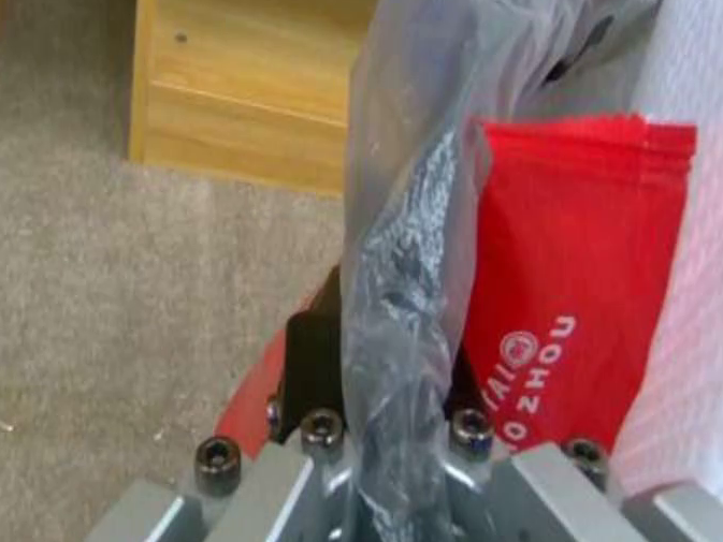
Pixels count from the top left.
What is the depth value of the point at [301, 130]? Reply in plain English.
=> Around 62.1cm.
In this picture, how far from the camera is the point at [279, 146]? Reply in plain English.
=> It's 62.9cm away.
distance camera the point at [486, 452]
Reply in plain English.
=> Depth: 9.5cm.
